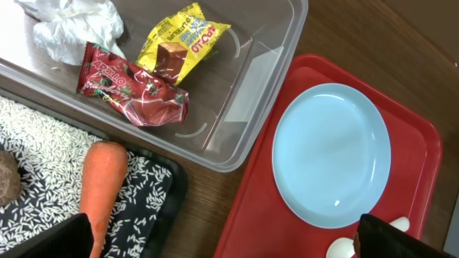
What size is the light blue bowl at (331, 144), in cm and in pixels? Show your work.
Actual size ≈ 19.0 cm
Edge pixels: (331, 83), (331, 228)
Apparent size = 228 − 83 = 145 px
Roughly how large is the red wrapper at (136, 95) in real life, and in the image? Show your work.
Actual size ≈ 10.6 cm
Edge pixels: (81, 66), (183, 120)
Apparent size = √((183 − 81)² + (120 − 66)²) = 115 px
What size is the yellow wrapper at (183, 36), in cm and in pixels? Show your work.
Actual size ≈ 8.1 cm
Edge pixels: (154, 72), (202, 14)
Apparent size = √((202 − 154)² + (72 − 14)²) = 75 px
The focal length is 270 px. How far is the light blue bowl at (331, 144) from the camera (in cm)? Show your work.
Depth = focal length × actual size ÷ apparent size = 270 × 19.0 ÷ 145 = 35.4 cm
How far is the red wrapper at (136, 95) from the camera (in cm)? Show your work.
Depth = focal length × actual size ÷ apparent size = 270 × 10.6 ÷ 115 = 24.9 cm
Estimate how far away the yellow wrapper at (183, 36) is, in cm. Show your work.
Depth = focal length × actual size ÷ apparent size = 270 × 8.1 ÷ 75 = 29.2 cm
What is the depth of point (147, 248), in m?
0.29
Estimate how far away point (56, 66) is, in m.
0.27
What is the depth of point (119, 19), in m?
0.27
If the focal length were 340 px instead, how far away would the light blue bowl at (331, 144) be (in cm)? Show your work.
Depth = focal length × actual size ÷ apparent size = 340 × 19.0 ÷ 145 = 44.6 cm
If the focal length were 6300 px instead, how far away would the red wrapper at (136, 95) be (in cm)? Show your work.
Depth = focal length × actual size ÷ apparent size = 6300 × 10.6 ÷ 115 = 580.7 cm
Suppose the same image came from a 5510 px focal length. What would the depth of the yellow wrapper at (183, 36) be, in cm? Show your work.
Depth = focal length × actual size ÷ apparent size = 5510 × 8.1 ÷ 75 = 595.1 cm
